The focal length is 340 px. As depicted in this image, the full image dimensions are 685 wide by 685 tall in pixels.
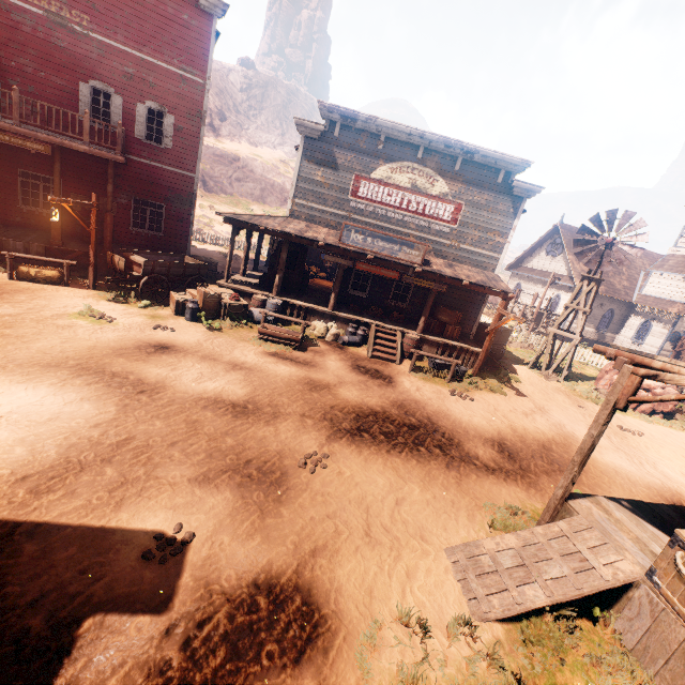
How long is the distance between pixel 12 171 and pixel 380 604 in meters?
19.9

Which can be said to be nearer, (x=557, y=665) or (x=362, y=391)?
(x=557, y=665)

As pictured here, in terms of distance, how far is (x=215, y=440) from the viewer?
21.8 feet

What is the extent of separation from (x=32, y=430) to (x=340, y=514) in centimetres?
531

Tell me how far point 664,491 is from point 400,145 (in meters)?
14.8

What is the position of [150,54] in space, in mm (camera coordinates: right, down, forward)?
(-8173, -12271, 14570)

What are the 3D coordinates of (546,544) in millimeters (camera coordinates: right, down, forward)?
(3193, 3159, 5363)

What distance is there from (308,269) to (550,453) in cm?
1724

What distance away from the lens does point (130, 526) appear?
181 inches

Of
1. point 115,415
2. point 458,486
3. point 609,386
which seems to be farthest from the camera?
point 609,386

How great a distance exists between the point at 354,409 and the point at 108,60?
1738 cm

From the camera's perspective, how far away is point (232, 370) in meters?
9.53

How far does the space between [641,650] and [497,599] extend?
189 centimetres

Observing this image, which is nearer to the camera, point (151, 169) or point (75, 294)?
point (75, 294)

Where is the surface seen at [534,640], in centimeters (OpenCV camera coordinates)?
(252, 391, 449)

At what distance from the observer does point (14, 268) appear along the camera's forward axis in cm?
1277

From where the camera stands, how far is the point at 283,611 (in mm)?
4078

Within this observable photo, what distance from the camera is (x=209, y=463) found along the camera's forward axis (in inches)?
237

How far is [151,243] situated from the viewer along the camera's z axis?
17234 mm

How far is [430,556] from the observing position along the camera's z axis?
17.5 ft

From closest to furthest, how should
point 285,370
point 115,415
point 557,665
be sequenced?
1. point 557,665
2. point 115,415
3. point 285,370

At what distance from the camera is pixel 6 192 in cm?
1421

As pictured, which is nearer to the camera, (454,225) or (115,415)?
(115,415)
